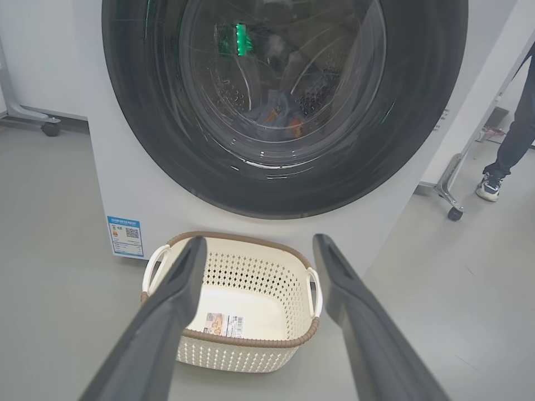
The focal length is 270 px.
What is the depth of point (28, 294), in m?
0.49
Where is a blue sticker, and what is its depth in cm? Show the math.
Position in the image: (126, 235)
Edges: (110, 238), (141, 235)
Size in the image = √((141 − 110)² + (238 − 235)²) = 31 px
Real size ≈ 6.4 cm
Distance = focal length × real size / size in the image = 270 × 6.4 / 31 = 55.7 cm
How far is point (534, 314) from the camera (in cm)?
67.2
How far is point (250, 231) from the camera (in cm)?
52.7
